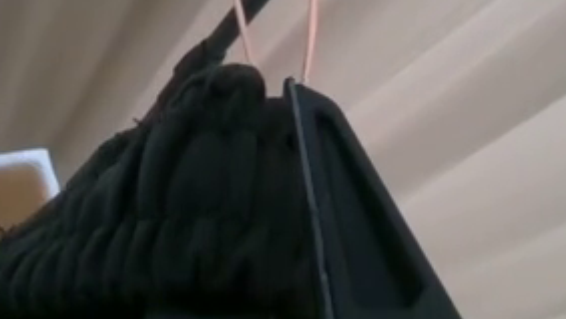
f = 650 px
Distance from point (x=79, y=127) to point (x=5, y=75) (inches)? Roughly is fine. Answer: Approx. 6 in
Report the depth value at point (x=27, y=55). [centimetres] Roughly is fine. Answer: Approx. 104 cm
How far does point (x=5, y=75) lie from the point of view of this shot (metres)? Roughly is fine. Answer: Approx. 1.10 m
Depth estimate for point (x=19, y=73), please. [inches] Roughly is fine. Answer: Approx. 42 in
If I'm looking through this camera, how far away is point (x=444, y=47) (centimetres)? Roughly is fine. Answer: Approx. 78 cm
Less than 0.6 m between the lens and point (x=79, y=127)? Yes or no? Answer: No
